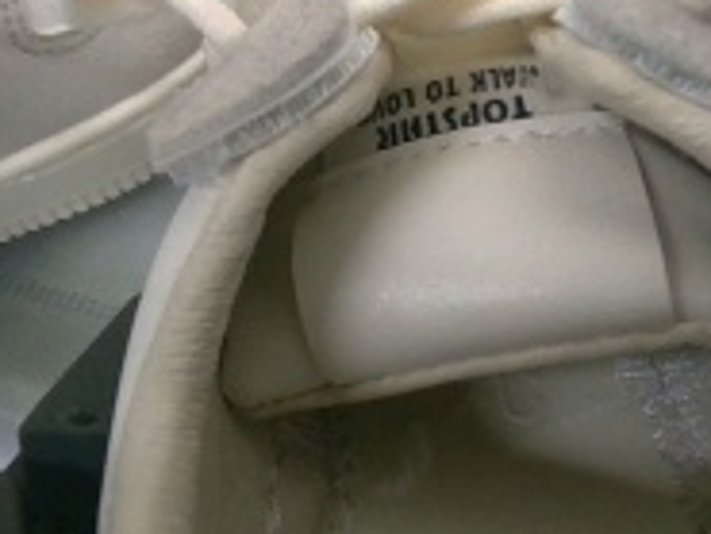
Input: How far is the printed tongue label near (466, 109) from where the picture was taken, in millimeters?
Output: 78 mm
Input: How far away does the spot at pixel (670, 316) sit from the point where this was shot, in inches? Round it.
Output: 3 in
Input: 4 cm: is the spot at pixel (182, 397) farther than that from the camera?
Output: yes
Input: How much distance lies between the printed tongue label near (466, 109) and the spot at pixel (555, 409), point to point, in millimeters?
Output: 30 mm
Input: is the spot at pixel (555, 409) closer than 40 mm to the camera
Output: no
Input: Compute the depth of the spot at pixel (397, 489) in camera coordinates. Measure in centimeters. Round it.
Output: 8 cm
